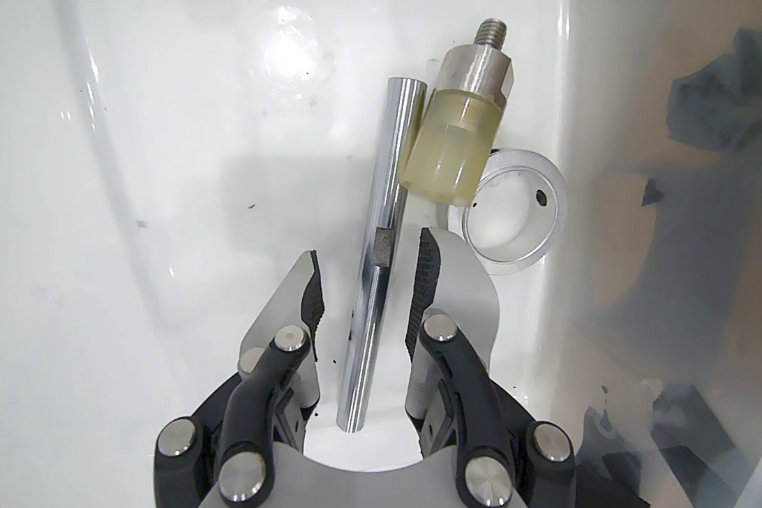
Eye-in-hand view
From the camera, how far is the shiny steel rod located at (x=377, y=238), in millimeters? The depth is 134 mm.
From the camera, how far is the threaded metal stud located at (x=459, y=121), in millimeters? The depth is 108 mm.
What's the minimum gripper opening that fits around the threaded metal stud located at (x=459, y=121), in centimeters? Something like 2.5 cm.
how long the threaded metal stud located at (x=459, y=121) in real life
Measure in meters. Roughly 0.065 m.
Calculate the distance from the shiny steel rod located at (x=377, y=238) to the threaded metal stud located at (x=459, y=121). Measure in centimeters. They're about 5.2 cm apart.
